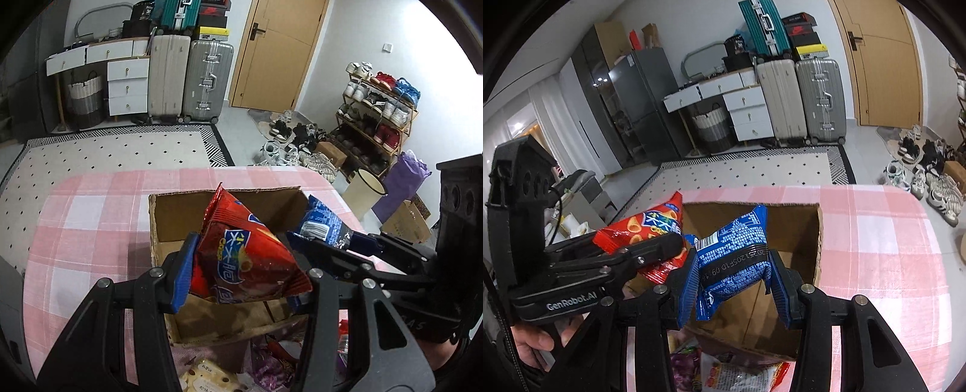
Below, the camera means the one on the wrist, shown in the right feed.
Prompt: What's the 3D distance the blue snack packet located at (733, 256) to the spot at pixel (796, 165) (m)? Number only.
Response: 1.547

Prompt: What's the 3D distance the spot at pixel (748, 149) to the spot at pixel (860, 240) (m)? Number only.
Response: 1.870

Prompt: What's the 3D distance the spot at pixel (859, 285) to the spot at pixel (799, 320) (m)? Number only.
Response: 0.234

Prompt: What's the 3D distance the spot at pixel (837, 274) to the spot at pixel (665, 160) (m)? Number only.
Response: 2.621

Prompt: is the spot at pixel (665, 160) behind the blue snack packet located at (733, 256) depth-wise
True or false?
Response: true

